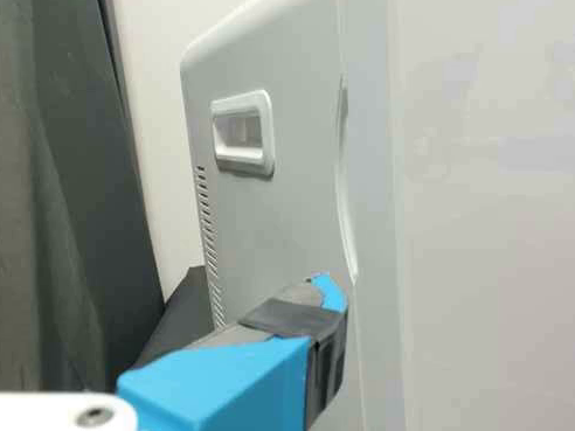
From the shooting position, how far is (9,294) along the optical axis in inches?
43.85

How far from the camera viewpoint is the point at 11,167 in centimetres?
112.1

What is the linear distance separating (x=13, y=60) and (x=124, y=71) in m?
0.373

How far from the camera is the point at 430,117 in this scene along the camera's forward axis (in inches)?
11.14

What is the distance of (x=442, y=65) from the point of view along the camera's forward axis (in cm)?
27.6

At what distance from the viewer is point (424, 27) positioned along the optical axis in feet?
0.893

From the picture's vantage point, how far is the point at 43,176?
119.4 centimetres

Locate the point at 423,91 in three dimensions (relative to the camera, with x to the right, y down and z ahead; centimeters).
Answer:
(7.0, -6.4, 27.9)

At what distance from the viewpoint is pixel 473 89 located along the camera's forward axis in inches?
10.85

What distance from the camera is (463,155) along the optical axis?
0.930 ft

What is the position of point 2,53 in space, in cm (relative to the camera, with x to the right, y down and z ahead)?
(-62.6, -35.7, 113.6)

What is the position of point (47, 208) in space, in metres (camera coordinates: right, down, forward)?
(-0.564, -0.017, 1.200)

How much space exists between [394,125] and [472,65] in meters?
0.046

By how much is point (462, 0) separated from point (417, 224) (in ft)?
0.374

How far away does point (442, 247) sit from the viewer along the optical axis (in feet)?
0.972
